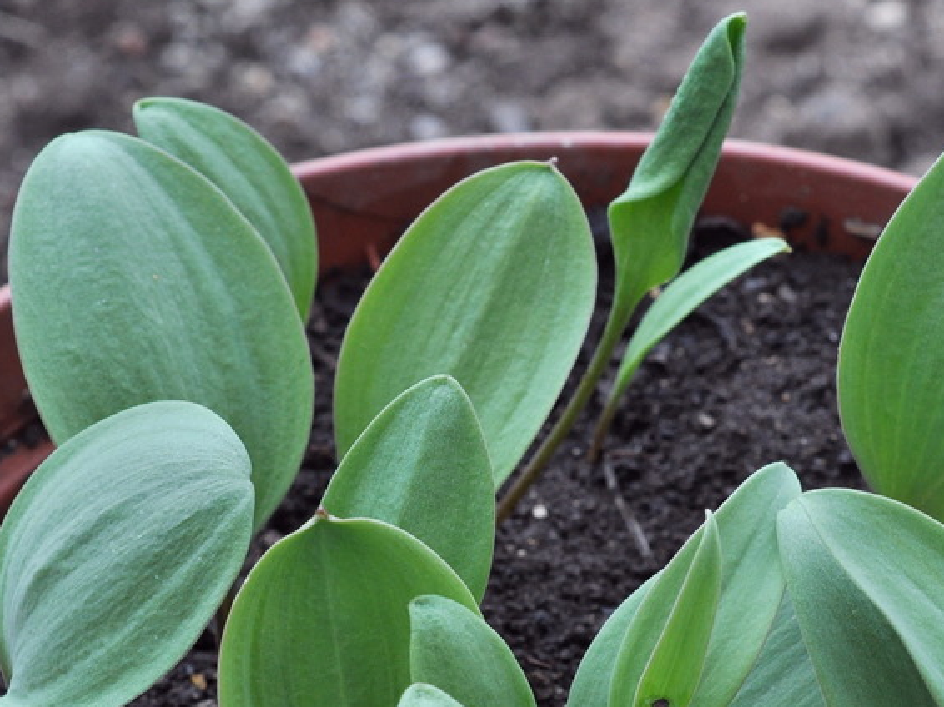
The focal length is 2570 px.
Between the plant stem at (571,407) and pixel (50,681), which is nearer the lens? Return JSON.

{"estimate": "pixel (50,681)"}

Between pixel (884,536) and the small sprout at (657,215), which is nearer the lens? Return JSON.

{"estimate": "pixel (884,536)"}

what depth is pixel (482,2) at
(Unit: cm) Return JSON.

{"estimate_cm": 52.3}

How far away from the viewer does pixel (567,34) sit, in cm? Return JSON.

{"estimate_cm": 51.8}

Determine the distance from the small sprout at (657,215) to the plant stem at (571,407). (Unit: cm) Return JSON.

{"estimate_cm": 2.9}

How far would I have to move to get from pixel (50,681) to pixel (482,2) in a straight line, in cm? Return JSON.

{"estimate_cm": 28.5}

